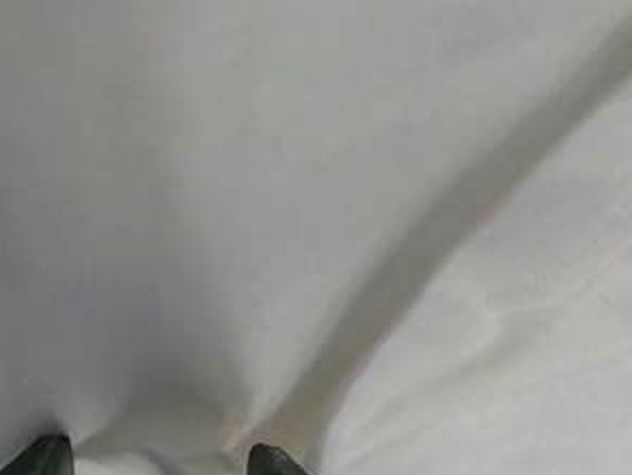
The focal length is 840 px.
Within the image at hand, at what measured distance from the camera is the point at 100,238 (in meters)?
0.13

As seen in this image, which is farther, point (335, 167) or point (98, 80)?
point (335, 167)

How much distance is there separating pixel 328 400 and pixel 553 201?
52 millimetres

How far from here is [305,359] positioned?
0.508 feet

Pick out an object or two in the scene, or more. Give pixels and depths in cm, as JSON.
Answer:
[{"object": "cloth", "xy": [126, 109], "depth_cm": 12.2}]

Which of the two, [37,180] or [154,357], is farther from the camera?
[154,357]

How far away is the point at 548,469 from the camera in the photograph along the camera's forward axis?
20.9cm

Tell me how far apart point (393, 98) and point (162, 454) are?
75mm

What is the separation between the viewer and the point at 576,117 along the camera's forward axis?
146 millimetres

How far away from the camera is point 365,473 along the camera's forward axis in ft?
0.60

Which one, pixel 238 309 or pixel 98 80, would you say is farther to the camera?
pixel 238 309

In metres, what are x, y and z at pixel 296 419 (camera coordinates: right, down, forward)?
(-0.004, 0.035, 0.161)

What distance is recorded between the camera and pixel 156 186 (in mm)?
129

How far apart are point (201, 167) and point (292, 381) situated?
47mm

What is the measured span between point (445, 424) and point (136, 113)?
99 mm

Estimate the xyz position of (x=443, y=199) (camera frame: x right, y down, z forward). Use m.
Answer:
(0.020, -0.006, 0.147)

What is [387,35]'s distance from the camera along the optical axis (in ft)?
0.43

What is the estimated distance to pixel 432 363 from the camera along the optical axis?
15.8 centimetres
